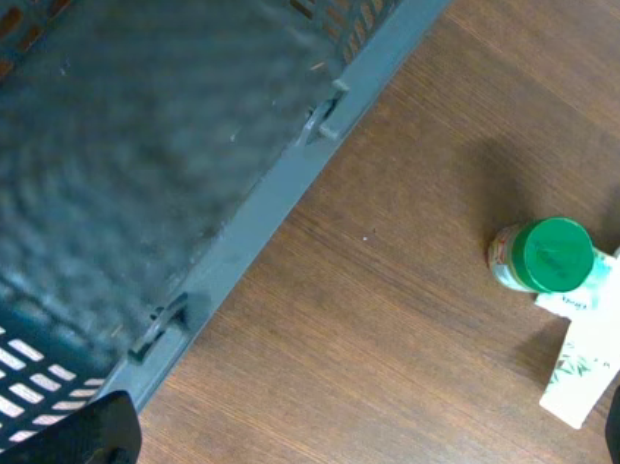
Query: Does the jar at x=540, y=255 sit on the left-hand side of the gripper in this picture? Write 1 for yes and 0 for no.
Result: 0
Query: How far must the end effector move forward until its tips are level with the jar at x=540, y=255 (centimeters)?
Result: ~29.1cm
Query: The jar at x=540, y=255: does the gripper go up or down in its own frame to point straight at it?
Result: down
